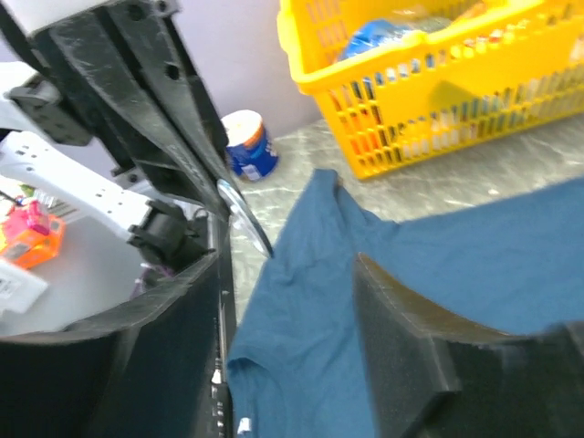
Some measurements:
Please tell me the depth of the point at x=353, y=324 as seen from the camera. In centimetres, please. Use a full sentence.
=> The range from the camera to the point at x=353, y=324 is 48.6cm.
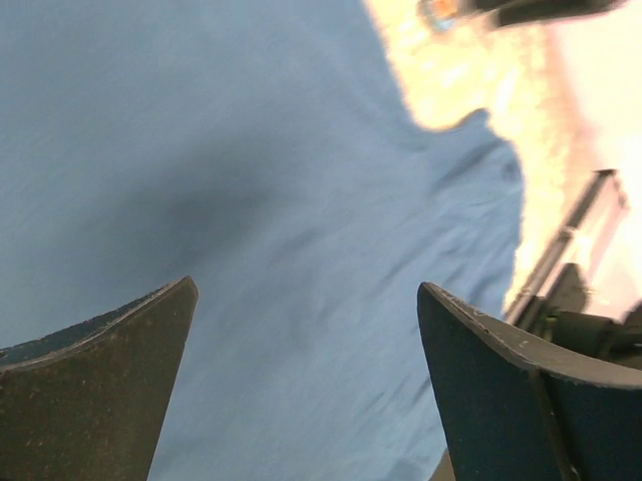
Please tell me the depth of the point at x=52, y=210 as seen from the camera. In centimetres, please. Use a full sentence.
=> The range from the camera to the point at x=52, y=210 is 19.7cm.
